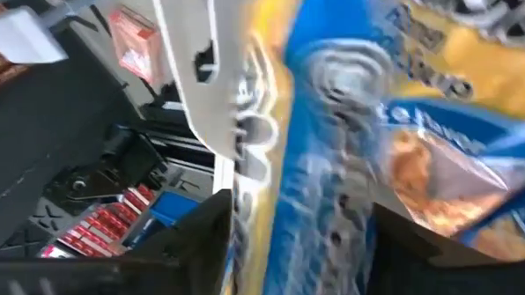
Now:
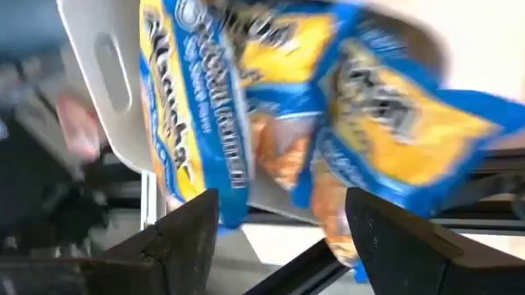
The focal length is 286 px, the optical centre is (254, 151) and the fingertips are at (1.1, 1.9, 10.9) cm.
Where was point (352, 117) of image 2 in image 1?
out of view
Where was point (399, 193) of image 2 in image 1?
out of view
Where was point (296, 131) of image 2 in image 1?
[494, 184]
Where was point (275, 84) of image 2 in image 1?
[499, 114]
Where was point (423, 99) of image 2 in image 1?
out of view
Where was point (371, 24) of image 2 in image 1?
out of view
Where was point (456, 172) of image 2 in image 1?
out of view
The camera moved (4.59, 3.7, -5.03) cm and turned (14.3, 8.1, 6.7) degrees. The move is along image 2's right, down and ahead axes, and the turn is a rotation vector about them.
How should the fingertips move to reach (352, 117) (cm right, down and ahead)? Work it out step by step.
In image 1: out of view, so can't triangulate
Depth ≈ 12.8 cm
Right of the camera = (x − centre x) × depth / focal length = (352 − 254) × 12.8 / 286 = 4.4 cm
Down from the camera = (y − centre y) × depth / focal length = (117 − 151) × 12.8 / 286 = -1.5 cm
From the fingertips = (right, down, depth) − fingertips = (4.4, -1.5, 12.8) − (1.1, 1.9, 10.9) = (3.3, -3.4, 1.9) cm
Between the fingers? no
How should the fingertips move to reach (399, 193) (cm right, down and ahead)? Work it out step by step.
In image 1: out of view, so can't triangulate
Depth ≈ 11.1 cm
Right of the camera = (x − centre x) × depth / focal length = (399 − 254) × 11.1 / 286 = 5.6 cm
Down from the camera = (y − centre y) × depth / focal length = (193 − 151) × 11.1 / 286 = 1.6 cm
From the fingertips = (right, down, depth) − fingertips = (5.6, 1.6, 11.1) − (1.1, 1.9, 10.9) = (4.5, -0.3, 0.2) cm
Between the fingers? maybe
